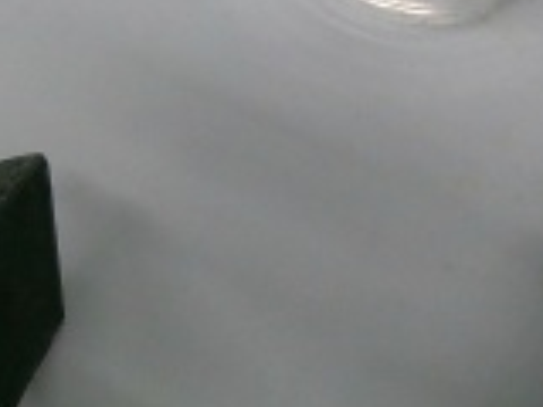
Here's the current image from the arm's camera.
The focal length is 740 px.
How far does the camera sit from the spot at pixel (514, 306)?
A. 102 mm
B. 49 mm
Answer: A.
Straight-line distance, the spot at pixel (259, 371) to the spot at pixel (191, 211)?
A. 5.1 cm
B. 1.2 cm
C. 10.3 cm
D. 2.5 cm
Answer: D.
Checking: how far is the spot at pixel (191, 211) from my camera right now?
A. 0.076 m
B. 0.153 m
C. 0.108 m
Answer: C.
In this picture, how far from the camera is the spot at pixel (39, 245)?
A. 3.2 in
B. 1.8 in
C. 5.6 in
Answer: A.
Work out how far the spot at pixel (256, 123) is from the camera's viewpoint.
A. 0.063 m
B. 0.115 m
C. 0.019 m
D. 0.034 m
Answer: B.
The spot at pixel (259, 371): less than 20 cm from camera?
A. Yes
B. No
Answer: A.
